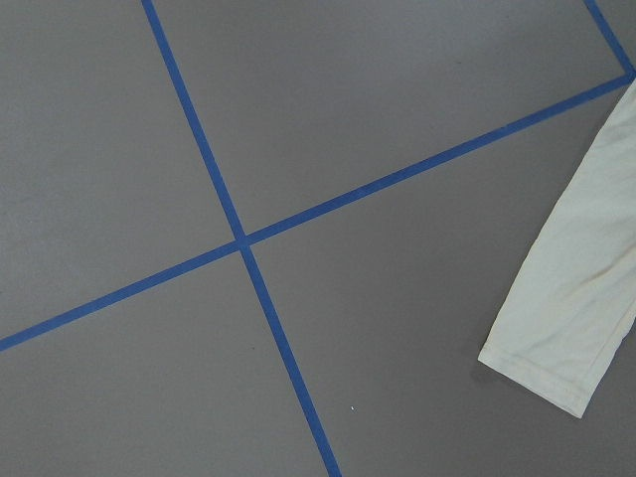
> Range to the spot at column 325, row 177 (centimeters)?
That's 43.1 centimeters.
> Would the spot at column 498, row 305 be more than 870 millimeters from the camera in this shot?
no
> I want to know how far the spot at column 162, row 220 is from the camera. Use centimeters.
Roughly 43.1 centimeters.
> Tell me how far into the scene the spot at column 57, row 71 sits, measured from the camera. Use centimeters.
Close to 46.2 centimeters.
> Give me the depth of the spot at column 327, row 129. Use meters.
About 0.438 meters from the camera.
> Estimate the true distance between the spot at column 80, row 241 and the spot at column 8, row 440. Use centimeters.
~18.5 centimeters
